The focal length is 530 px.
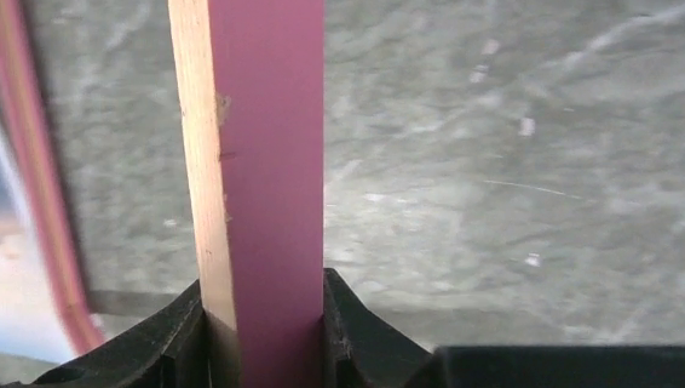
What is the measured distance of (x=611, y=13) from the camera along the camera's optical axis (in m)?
0.22

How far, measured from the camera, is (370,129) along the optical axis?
27.1 cm

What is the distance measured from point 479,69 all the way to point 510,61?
13 millimetres

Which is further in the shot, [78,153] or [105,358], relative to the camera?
[78,153]

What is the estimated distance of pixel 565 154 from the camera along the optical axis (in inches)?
9.56

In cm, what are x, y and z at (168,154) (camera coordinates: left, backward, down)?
(11.0, -32.4, -2.5)

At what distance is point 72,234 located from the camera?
0.39m

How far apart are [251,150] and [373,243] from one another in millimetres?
216

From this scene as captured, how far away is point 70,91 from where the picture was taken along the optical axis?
335mm

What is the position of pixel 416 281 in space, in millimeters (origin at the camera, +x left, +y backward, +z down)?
(-40, -294, 49)

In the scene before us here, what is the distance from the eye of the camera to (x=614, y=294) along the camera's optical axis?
25.8 cm

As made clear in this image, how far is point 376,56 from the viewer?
0.840 ft

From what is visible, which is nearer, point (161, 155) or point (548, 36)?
point (548, 36)

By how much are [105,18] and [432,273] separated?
9.46 inches

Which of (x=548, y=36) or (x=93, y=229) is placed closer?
(x=548, y=36)

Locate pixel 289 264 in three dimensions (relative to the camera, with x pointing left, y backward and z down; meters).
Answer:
(0.010, -0.095, 0.013)

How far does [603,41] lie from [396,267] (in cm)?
14.6

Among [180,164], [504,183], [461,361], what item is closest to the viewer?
[461,361]

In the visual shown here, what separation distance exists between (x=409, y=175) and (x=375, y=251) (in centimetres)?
5.0

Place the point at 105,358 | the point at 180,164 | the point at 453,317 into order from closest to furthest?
the point at 105,358
the point at 453,317
the point at 180,164

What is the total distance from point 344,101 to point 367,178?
0.04 metres

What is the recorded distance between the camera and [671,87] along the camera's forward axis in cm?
22.0

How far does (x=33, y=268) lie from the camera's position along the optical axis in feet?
1.38
